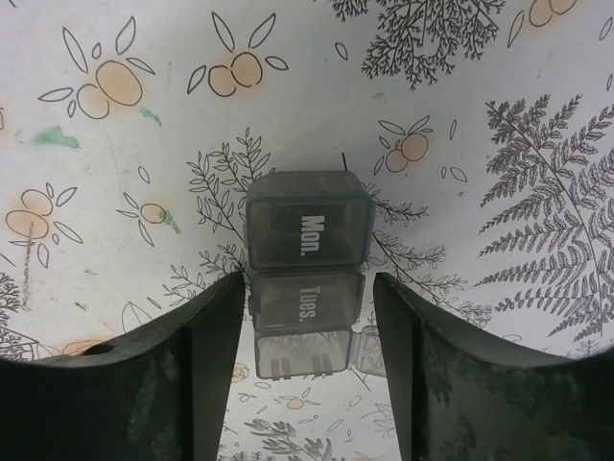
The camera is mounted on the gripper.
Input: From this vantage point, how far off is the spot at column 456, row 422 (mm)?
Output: about 69 millimeters
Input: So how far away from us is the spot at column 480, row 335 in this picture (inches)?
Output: about 3.3 inches
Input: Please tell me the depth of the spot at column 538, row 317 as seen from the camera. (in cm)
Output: about 19.1 centimeters
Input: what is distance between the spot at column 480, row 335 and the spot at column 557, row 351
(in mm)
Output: about 165 millimeters
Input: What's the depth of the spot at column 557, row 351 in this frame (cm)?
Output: about 20.9 centimeters
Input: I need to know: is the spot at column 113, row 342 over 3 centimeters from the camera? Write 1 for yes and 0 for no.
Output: 1
